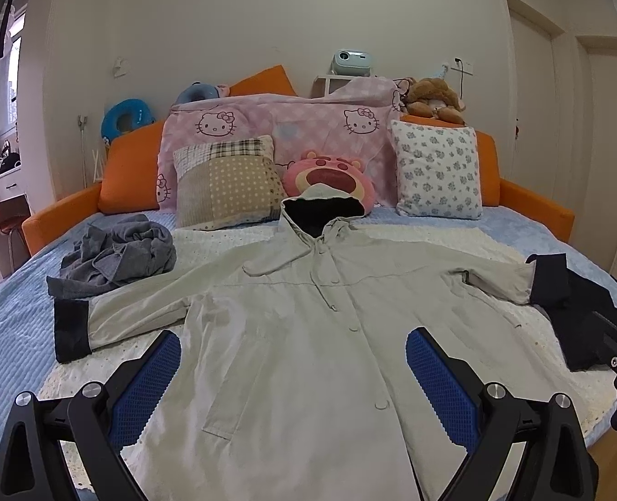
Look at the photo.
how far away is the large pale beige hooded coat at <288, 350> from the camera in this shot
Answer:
40.1 centimeters
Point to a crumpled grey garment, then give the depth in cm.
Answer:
<119, 258>, 57.2 centimeters
